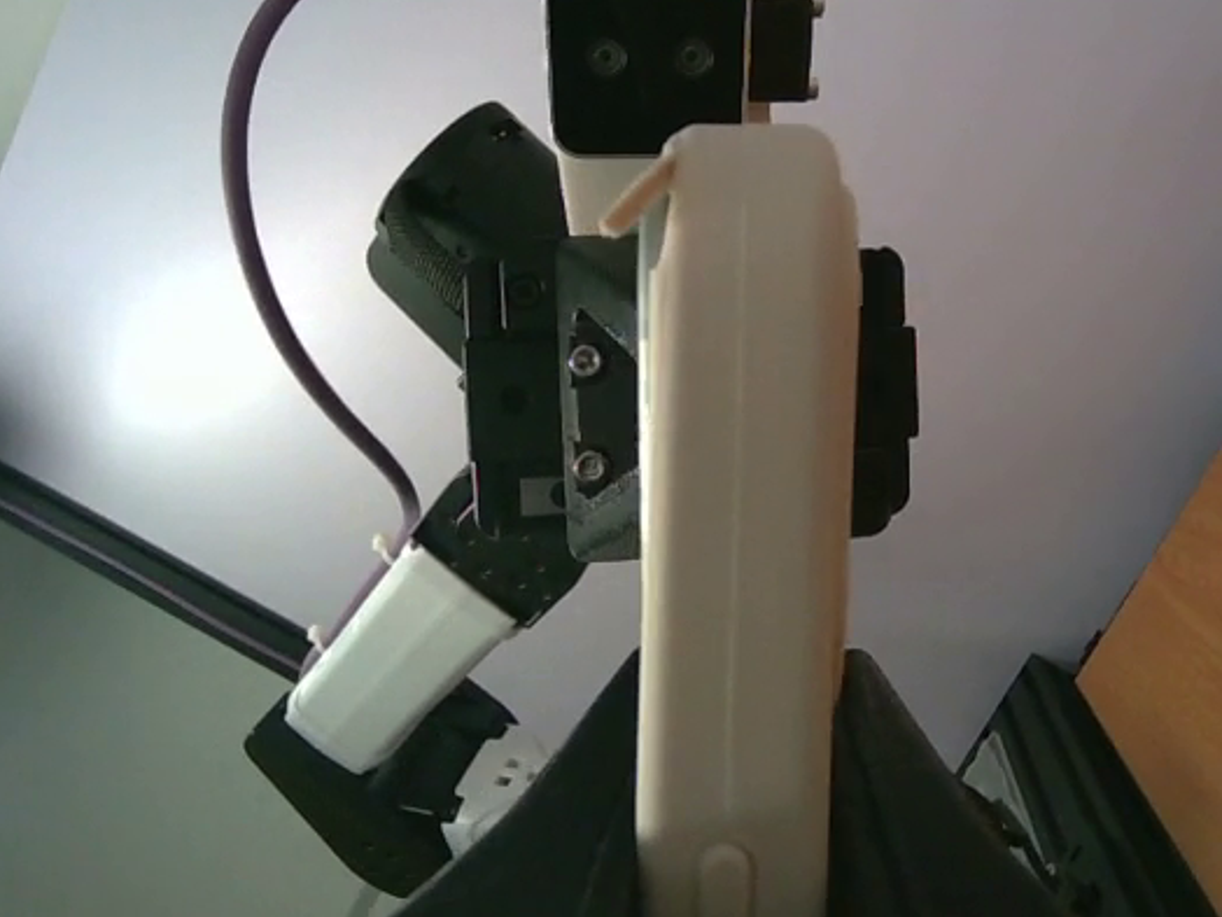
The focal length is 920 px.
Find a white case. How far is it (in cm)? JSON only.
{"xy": [749, 288], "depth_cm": 6.2}
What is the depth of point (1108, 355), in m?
0.675
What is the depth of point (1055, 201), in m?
0.667
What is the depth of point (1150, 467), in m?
0.681
